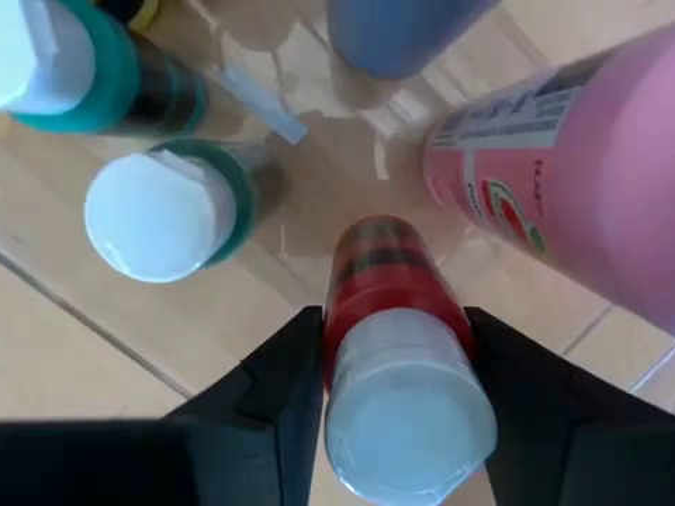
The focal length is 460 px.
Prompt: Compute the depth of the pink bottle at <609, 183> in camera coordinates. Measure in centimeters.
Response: Approx. 6.0 centimetres

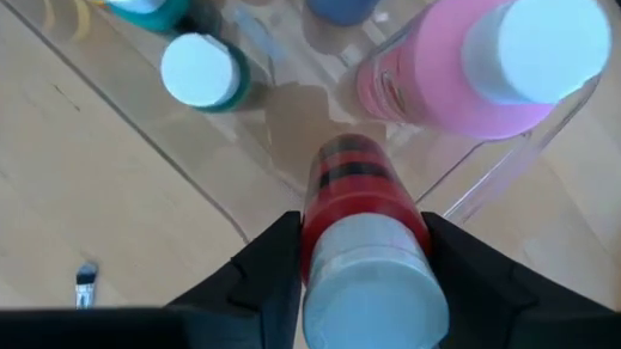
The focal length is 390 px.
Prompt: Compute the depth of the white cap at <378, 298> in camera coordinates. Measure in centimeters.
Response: Approx. 6.8 centimetres

